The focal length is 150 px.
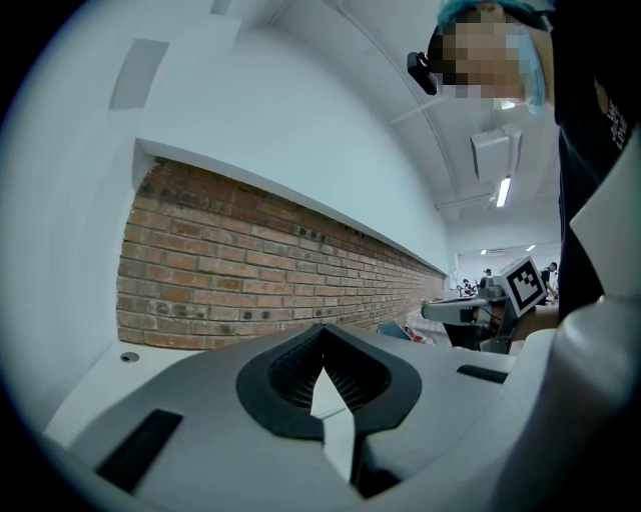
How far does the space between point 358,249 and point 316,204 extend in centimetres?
50.8

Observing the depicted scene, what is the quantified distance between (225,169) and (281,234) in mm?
359

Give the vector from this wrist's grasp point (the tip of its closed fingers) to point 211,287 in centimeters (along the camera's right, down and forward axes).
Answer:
(-41.4, 7.9, 37.2)

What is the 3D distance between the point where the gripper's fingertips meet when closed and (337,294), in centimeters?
80.5

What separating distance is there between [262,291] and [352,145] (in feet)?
3.413

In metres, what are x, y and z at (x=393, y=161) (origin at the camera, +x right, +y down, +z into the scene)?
(0.758, -0.964, 1.387)

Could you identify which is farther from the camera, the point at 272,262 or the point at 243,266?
the point at 272,262

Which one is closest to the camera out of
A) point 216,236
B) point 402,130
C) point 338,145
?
point 216,236

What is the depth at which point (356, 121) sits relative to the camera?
994 mm

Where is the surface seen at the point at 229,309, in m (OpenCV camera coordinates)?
(-0.354, 0.223, 0.513)

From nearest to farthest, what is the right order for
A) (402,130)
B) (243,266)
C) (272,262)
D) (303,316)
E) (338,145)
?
1. (243,266)
2. (272,262)
3. (303,316)
4. (338,145)
5. (402,130)

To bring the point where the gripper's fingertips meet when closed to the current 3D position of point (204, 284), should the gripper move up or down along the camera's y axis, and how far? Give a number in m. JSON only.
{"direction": "down", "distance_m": 0.066}

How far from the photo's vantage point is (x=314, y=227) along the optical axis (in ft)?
2.706

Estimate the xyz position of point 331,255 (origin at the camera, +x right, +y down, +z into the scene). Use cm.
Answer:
(5.4, 2.1, 88.3)

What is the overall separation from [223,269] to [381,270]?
1.146 m

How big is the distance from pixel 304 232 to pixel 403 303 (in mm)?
1418

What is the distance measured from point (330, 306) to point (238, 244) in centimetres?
58.2

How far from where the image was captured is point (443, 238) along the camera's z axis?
322.1cm

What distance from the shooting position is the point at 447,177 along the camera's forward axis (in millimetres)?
2424

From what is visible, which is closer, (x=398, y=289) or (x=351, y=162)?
(x=351, y=162)

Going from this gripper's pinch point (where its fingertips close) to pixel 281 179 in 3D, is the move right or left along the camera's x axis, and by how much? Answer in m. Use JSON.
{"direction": "left", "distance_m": 0.162}

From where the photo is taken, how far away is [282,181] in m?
0.547

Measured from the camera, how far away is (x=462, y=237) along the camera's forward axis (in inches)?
138.35

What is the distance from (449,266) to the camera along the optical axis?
3.751m

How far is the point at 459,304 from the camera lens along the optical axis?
17.4 cm

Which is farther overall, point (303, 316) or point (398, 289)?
point (398, 289)

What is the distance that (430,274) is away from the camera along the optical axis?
2.512 m
